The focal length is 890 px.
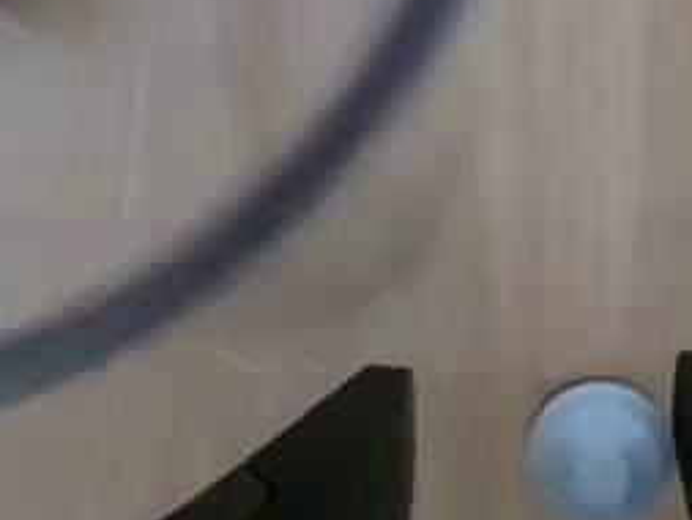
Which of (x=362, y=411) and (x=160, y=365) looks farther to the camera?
(x=160, y=365)

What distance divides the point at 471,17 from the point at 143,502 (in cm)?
9.6

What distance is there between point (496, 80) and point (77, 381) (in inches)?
3.35

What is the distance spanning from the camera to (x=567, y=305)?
14.0 centimetres

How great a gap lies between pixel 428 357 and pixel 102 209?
60 millimetres

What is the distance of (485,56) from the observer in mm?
147

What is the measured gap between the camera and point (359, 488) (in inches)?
2.82

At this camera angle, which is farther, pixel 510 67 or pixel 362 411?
pixel 510 67

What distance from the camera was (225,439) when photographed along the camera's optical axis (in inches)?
5.75

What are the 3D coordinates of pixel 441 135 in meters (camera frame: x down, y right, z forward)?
(-0.021, 0.016, 0.146)

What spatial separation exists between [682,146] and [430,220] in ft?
0.143

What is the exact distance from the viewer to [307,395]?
0.475 feet

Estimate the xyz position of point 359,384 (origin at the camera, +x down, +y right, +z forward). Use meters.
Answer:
(0.013, 0.002, 0.093)

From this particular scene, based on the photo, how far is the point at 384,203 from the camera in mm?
146

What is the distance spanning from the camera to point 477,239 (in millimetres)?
143

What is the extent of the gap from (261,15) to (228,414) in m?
0.068

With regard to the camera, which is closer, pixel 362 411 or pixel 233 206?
pixel 362 411

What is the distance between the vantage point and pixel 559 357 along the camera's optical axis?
13.9 cm

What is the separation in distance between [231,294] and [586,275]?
5.8cm

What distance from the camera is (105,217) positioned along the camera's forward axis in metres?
0.154

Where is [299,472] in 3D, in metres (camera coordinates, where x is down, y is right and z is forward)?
(0.017, -0.003, 0.073)
